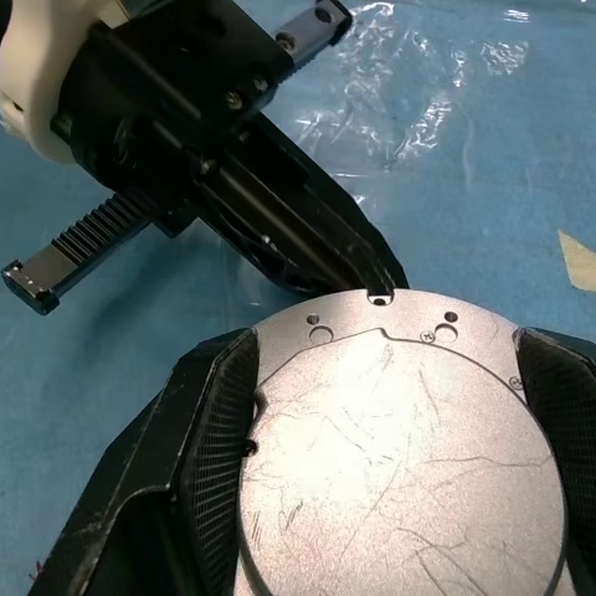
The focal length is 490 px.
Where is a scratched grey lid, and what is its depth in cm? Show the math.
Pixel: (401, 474)
Edges: (257, 443), (546, 443)
Apparent size = 546 - 257 = 289 px
Physical size ≈ 4.9 cm
Distance = focal length × physical size / apparent size = 490 × 4.9 / 289 = 8.3 cm
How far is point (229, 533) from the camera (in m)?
0.076
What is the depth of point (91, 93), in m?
0.115
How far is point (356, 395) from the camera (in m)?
0.091
